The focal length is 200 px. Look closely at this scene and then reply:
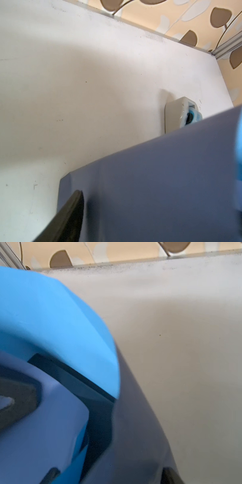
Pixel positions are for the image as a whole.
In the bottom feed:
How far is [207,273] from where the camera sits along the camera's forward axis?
1.079 feet

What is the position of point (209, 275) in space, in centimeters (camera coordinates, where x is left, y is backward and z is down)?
(-13.9, -32.5, -13.0)

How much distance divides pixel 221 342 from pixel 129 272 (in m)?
0.238

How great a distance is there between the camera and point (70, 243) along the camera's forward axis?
1.642 feet

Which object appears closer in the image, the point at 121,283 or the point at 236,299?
the point at 236,299

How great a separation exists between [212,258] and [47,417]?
13.94 inches

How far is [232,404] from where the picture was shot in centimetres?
21.5

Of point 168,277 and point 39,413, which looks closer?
point 39,413

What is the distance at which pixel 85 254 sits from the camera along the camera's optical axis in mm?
507

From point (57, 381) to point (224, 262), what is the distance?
1.068 feet

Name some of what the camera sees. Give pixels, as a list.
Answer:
- gift box (69,376)

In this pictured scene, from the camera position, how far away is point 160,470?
3.56 inches

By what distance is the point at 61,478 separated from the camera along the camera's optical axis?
0.272ft

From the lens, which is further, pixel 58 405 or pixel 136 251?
pixel 136 251

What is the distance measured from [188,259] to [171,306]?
0.351 ft

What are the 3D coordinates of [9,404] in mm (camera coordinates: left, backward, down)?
(72, -125, 25)

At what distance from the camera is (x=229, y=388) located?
22.5 centimetres

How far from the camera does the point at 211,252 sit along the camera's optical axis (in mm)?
373
